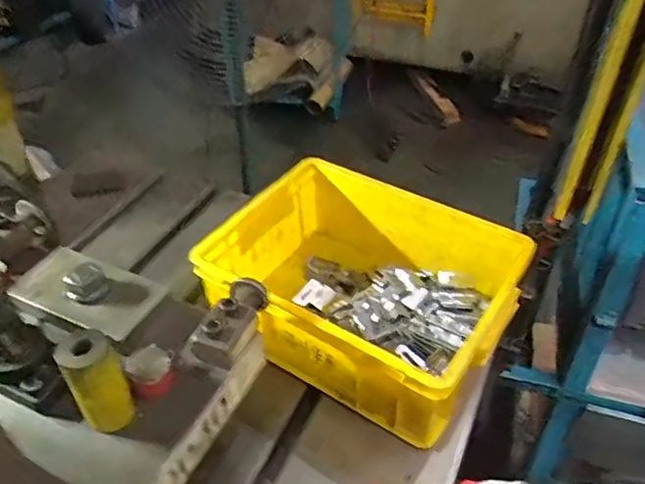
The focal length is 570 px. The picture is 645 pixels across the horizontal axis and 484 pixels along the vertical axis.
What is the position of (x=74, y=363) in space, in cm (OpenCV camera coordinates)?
(-19.6, 9.5, 44.8)

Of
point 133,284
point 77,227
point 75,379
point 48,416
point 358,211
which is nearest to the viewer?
point 75,379

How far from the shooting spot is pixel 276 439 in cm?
64.9

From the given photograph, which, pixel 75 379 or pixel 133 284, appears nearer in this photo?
pixel 75 379

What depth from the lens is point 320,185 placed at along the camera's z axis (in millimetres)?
841

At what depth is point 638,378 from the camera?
103.2 cm

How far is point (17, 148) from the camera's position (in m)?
0.945

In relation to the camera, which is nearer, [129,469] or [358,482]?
[129,469]

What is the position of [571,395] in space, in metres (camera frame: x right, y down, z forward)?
(0.447, 0.275, 1.020)

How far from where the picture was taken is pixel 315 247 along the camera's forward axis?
920 mm

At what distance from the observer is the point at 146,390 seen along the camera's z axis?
0.509 metres

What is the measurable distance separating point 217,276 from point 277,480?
0.237 meters

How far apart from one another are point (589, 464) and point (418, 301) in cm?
66.6

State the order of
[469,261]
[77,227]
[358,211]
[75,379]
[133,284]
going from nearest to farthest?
1. [75,379]
2. [133,284]
3. [469,261]
4. [358,211]
5. [77,227]

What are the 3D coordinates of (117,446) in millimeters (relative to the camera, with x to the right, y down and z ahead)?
(-177, 176, 491)

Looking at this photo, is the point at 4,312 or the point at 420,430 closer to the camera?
the point at 4,312

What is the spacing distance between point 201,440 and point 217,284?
0.196 metres

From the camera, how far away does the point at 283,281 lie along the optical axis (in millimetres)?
833

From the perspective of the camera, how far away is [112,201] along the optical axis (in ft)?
3.221

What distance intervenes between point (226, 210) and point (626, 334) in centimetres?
83.4

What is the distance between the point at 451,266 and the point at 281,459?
33.8 cm

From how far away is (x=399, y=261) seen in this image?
0.847 meters

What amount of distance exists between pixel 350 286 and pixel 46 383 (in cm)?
40.9
